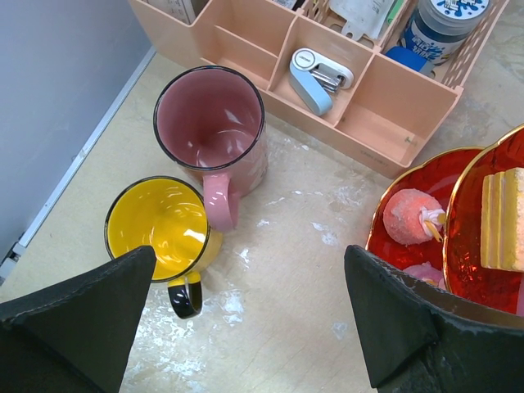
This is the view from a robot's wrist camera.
Operator: Would a coin placed midway between the yellow mug near (159, 213) and the stapler near (317, 75) be on the left of the stapler near (317, 75) in the photo?
Robot: yes
Operator: Which image direction, right or left, takes a centred tool away from the yellow mug near (159, 213)?
Robot: right
Operator: If the pink mug near (208, 118) were spun around to face directly away from the stapler near (317, 75), which side of the picture would it be facing, left or right?
Robot: left
